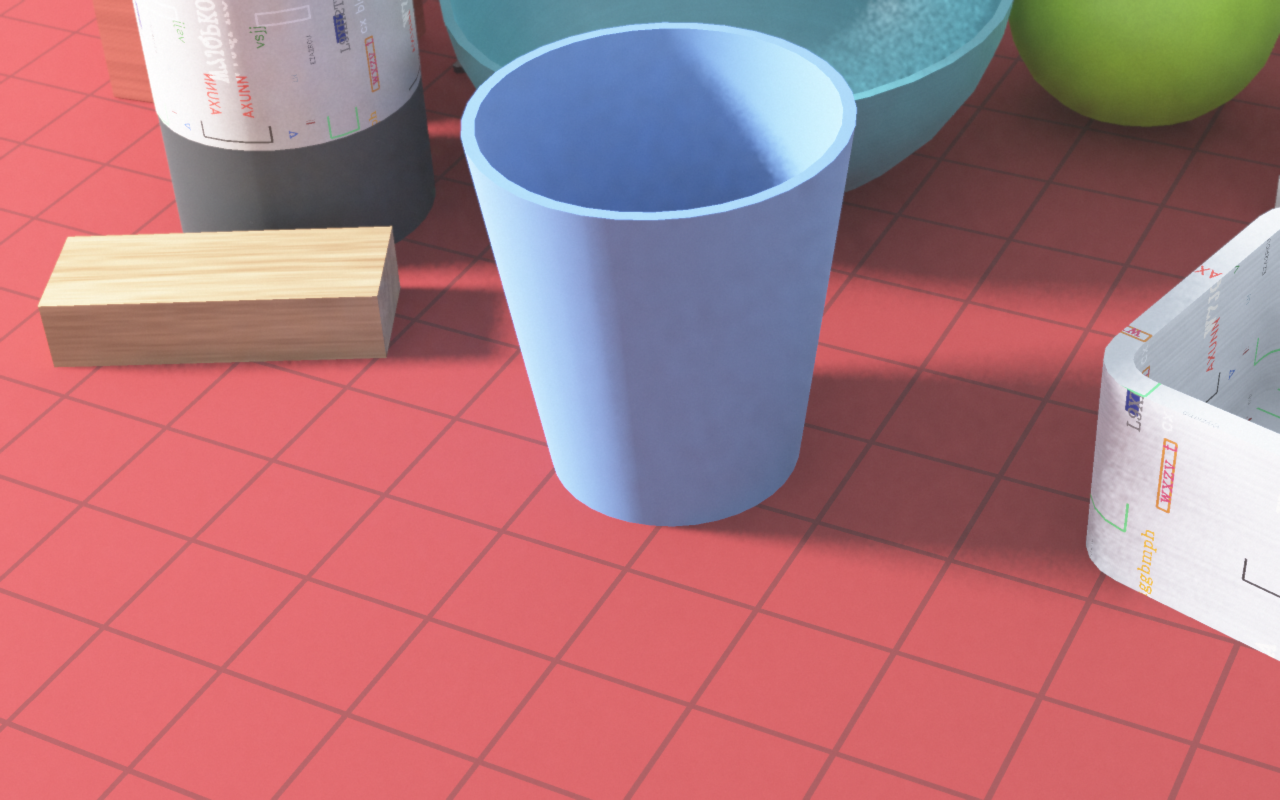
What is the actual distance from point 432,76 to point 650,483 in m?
0.243

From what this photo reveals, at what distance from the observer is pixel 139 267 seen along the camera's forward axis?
1.912 ft

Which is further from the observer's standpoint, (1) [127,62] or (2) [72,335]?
(1) [127,62]

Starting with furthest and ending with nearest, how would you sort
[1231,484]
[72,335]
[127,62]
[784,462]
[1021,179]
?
[127,62] > [1021,179] > [72,335] > [784,462] > [1231,484]

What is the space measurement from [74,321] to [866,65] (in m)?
0.255

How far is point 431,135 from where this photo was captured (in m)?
0.672

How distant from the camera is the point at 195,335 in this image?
0.575 metres

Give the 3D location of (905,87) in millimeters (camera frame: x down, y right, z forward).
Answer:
(-82, 69, 565)

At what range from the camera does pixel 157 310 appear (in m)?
0.570

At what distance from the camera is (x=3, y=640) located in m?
0.496

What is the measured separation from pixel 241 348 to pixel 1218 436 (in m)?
0.261

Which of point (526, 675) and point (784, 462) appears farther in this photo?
point (784, 462)

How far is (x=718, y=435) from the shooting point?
0.496 meters

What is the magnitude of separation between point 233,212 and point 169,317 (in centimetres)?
4.7

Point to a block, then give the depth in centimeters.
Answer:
(222,297), 56.9 centimeters

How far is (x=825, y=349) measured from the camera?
0.570 metres

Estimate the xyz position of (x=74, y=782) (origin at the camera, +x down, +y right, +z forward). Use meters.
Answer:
(0.081, -0.120, 0.459)

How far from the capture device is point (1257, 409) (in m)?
0.535
